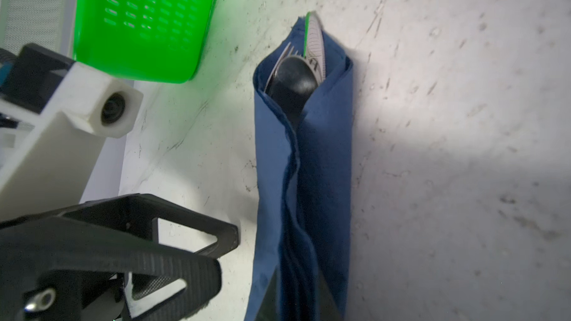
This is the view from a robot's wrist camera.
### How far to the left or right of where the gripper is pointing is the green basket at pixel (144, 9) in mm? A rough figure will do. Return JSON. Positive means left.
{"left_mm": 126}

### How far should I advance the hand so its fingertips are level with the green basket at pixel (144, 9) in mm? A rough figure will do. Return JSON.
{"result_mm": 155}

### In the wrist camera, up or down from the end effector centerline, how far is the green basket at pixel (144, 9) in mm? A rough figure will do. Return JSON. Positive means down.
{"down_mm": -107}

